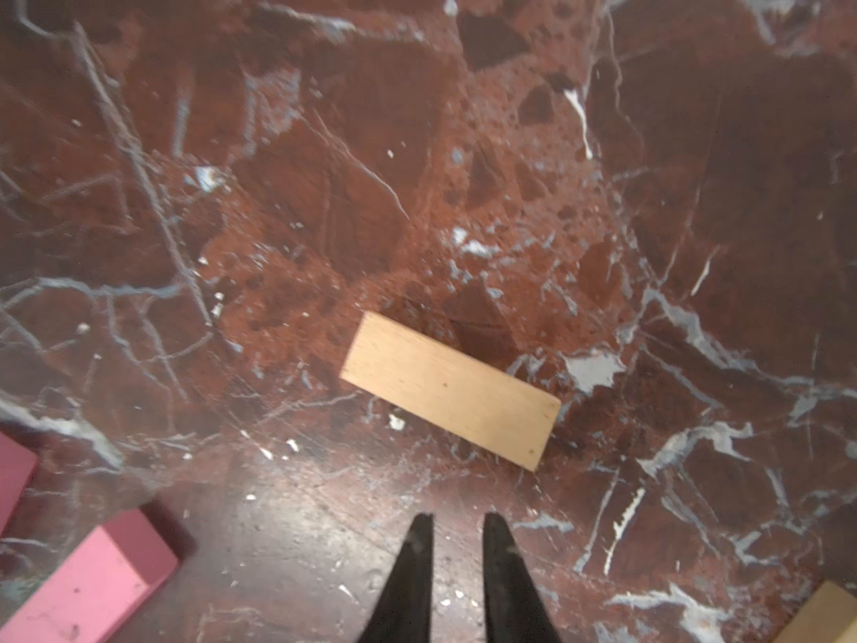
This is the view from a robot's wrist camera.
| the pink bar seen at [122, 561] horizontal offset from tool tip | 11.9 cm left |
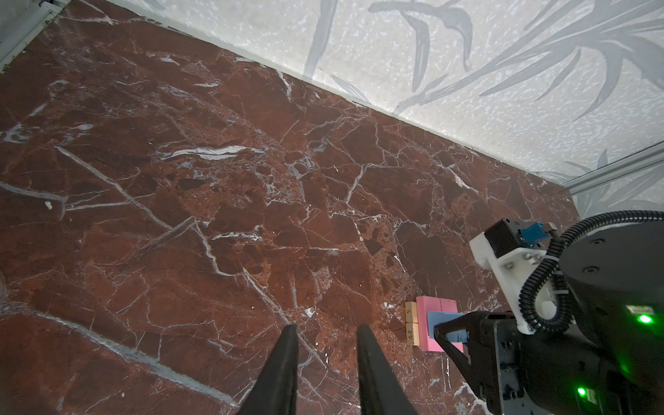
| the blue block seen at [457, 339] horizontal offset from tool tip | 14.9 cm right |
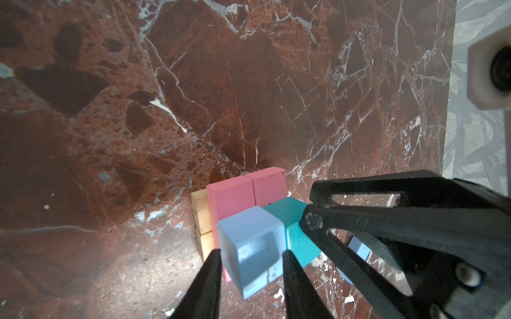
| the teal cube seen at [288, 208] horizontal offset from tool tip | 2.4 cm right |
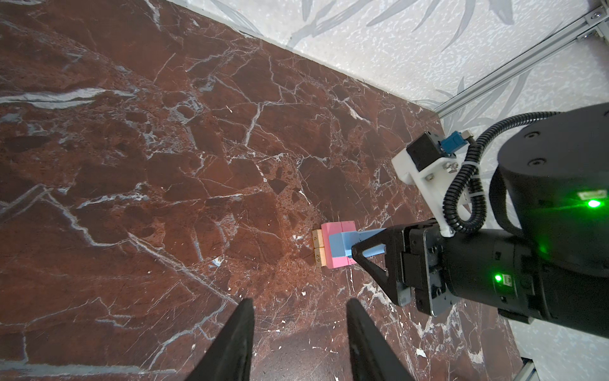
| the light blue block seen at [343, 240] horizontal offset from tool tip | 5.6 cm right |
